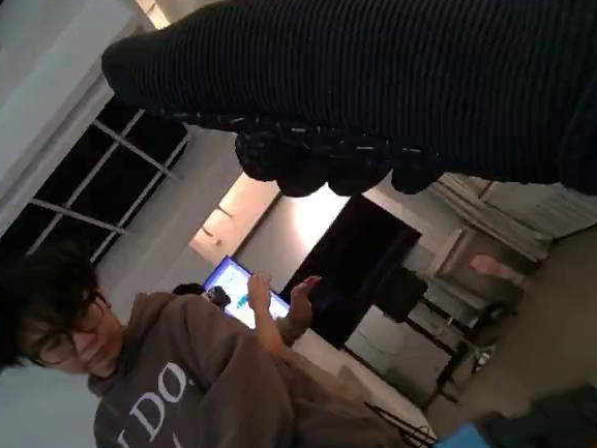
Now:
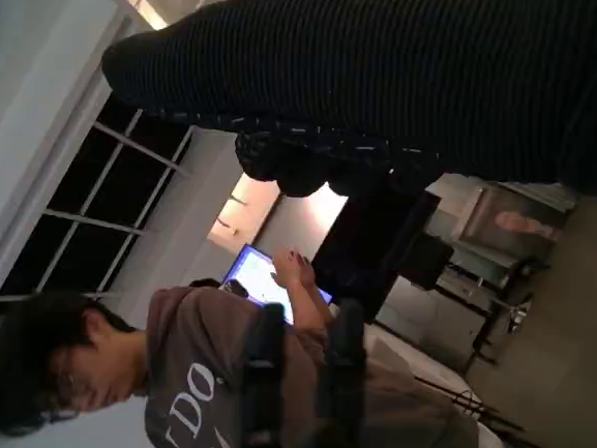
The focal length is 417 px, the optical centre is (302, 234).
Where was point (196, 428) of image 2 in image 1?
[154, 431]
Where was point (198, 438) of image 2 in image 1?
[154, 441]
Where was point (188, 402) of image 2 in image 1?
[153, 403]
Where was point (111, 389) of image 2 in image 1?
moved
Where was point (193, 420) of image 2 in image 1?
[154, 422]
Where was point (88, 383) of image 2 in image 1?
moved
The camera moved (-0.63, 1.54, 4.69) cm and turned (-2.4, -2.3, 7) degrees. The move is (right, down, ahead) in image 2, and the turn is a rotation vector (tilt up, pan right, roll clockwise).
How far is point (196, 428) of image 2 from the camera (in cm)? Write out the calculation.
In image 1: (154, 431)
Lens distortion: small
Corrected for the turn = (154, 431) rotated by (2.4, 2.3, -7) degrees = (198, 423)
Disparity in y = 423 - 428 = -5 px, too small to triangulate
Estimated depth ~ 63.8 cm
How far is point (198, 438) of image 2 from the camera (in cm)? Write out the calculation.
In image 1: (154, 441)
Lens distortion: small
Corrected for the turn = (154, 441) rotated by (2.4, 2.3, -7) degrees = (200, 432)
Disparity in y = 432 - 438 = -6 px, too small to triangulate
Estimated depth ~ 63.8 cm
